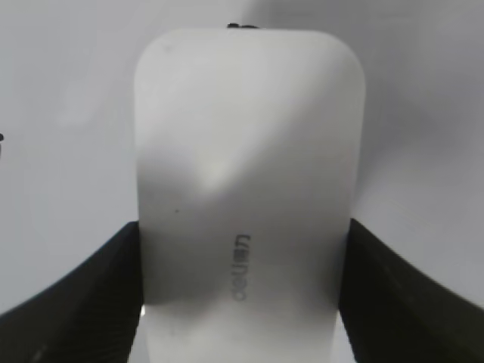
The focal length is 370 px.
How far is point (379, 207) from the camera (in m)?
0.191
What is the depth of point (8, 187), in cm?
21.3
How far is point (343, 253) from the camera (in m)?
0.108
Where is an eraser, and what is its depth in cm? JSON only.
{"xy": [246, 167], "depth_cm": 10.0}
